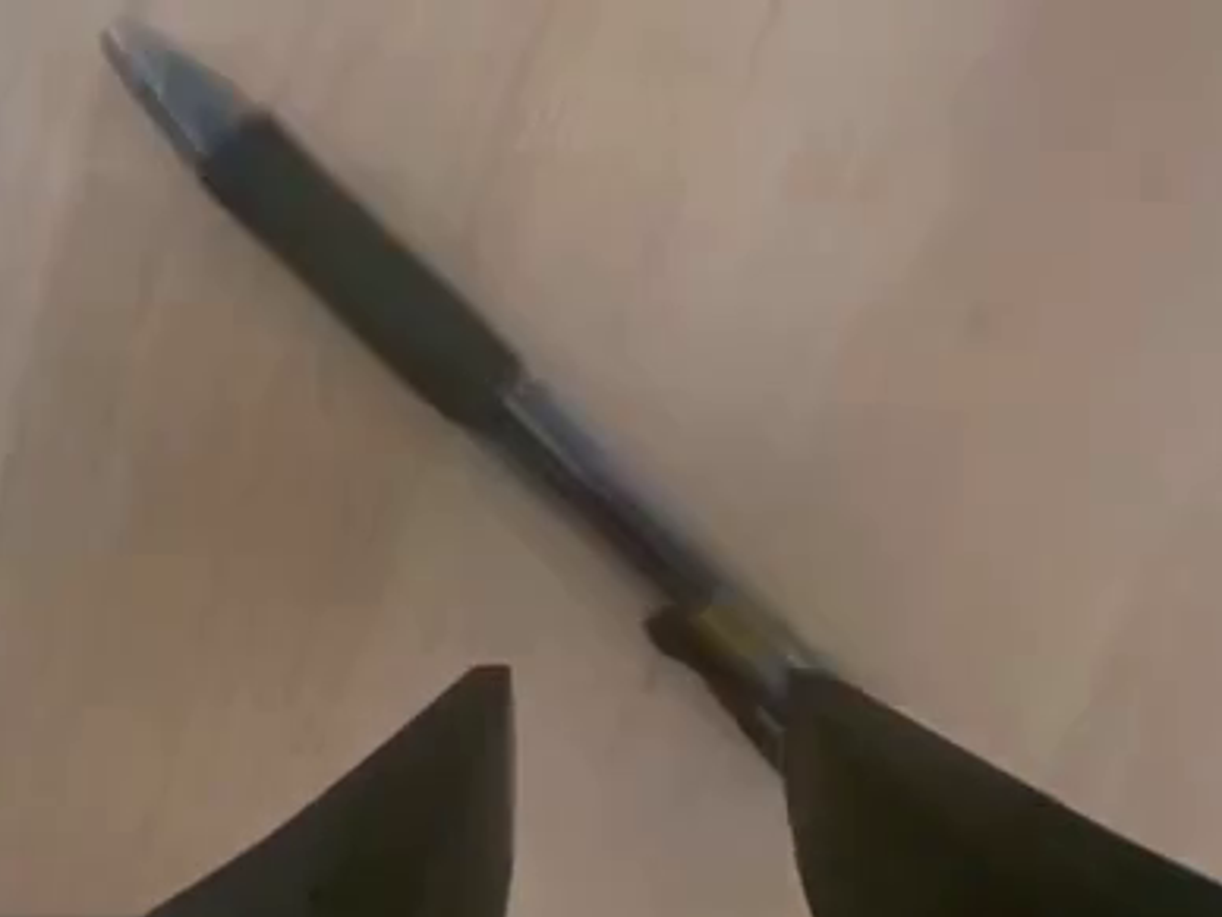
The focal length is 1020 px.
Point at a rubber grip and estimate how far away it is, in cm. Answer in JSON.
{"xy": [288, 200], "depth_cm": 11.5}
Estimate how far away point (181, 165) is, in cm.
11.6
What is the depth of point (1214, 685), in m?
0.140
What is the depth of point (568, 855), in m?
0.138
